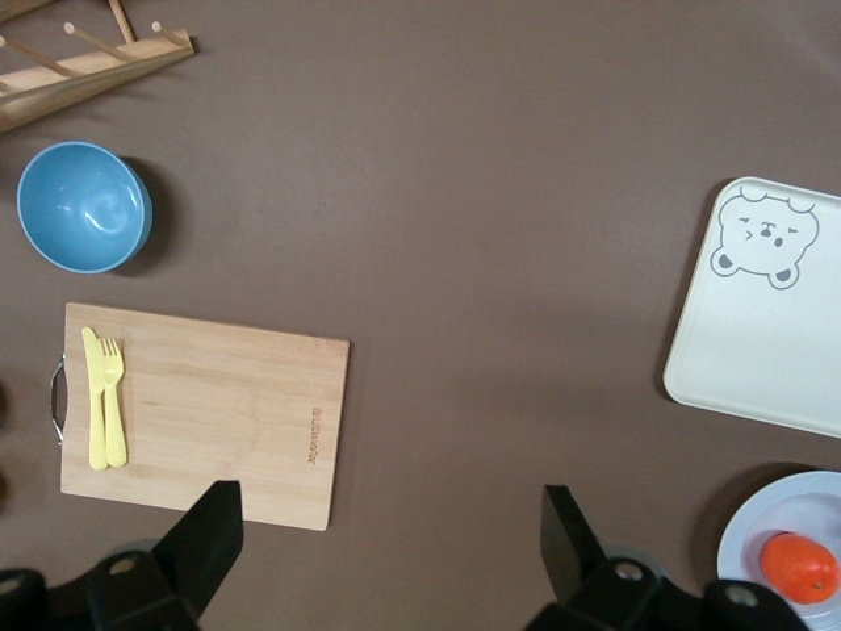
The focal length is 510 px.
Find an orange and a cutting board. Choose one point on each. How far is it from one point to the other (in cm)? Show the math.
Orange: pixel (798, 565), depth: about 57.9 cm
Cutting board: pixel (226, 401), depth: about 59.6 cm
Gap in the image plane: about 68.6 cm
Depth gap = 59.6 - 57.9 = 1.7 cm
Distance = sqrt(gap in the image plane^2 + depth gap^2) = sqrt(68.6^2 + 1.7^2) = 68.6 cm
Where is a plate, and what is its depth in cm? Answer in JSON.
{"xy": [802, 502], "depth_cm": 61.7}
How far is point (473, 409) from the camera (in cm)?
60.8
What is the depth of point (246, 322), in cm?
59.5
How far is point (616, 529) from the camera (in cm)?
62.8
